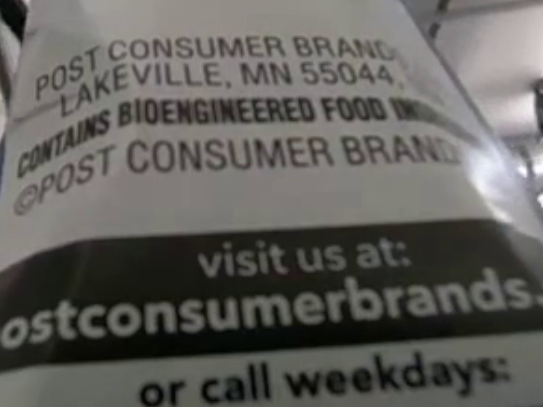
From where this photo was taken, how far away is pixel (364, 251)?
[A] 6.3 cm
[B] 29.4 cm
[C] 13.6 cm
[D] 2.9 cm
Answer: A
From where this photo was taken, how far away is pixel (312, 139)?
[A] 4.1 cm
[B] 7.0 cm
Answer: B
From where this photo was taken, how far away is pixel (116, 30)?
[A] 3.6 cm
[B] 1.7 cm
[C] 7.5 cm
[D] 15.9 cm
Answer: C
From where this photo was taken, how far away is pixel (461, 118)?
[A] 8.0 cm
[B] 5.7 cm
[C] 11.4 cm
[D] 16.3 cm
Answer: A
